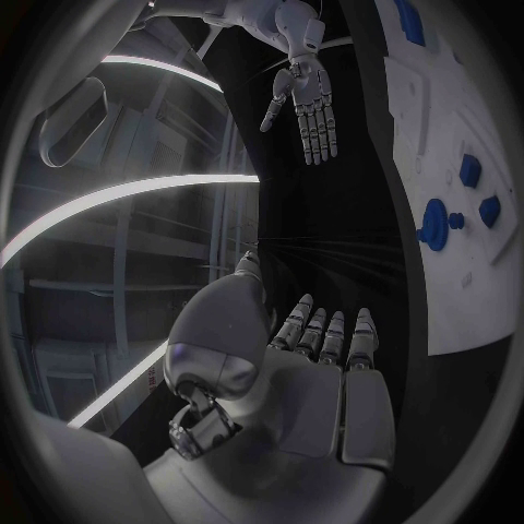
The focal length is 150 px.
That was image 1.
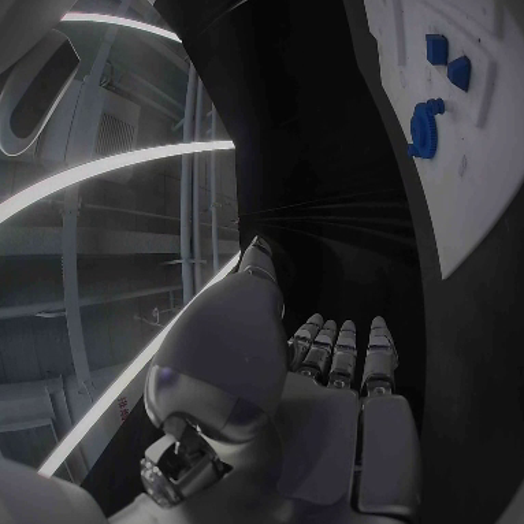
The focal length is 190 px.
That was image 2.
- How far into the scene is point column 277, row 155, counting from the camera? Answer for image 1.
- 118.3 centimetres
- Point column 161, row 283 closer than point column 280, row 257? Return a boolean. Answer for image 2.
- false
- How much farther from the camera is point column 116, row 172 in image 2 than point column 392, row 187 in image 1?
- 136.5 centimetres
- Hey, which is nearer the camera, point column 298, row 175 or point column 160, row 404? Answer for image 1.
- point column 160, row 404
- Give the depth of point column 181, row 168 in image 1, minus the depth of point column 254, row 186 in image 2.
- 41.9 centimetres
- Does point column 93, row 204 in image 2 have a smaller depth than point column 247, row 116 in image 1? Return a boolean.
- false
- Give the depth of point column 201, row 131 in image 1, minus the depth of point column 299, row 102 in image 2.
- 102.2 centimetres
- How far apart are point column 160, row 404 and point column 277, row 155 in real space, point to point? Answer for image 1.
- 171.4 centimetres
